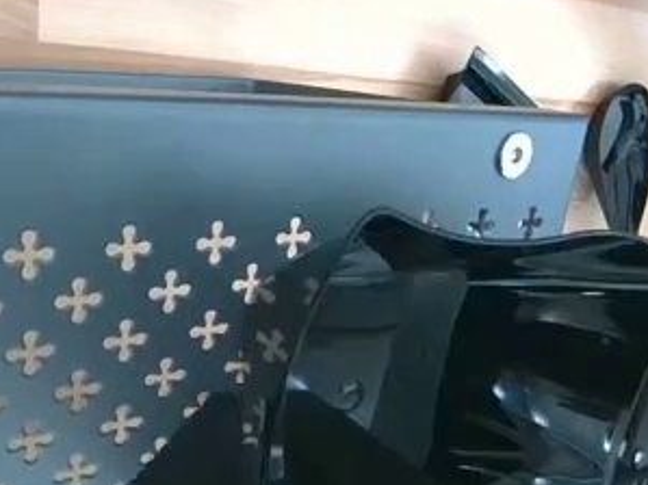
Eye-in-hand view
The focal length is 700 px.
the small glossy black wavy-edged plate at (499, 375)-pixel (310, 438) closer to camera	Pixel (310, 438).
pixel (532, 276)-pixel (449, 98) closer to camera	Pixel (532, 276).
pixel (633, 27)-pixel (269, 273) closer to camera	Pixel (269, 273).
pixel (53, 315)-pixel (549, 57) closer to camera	Pixel (53, 315).
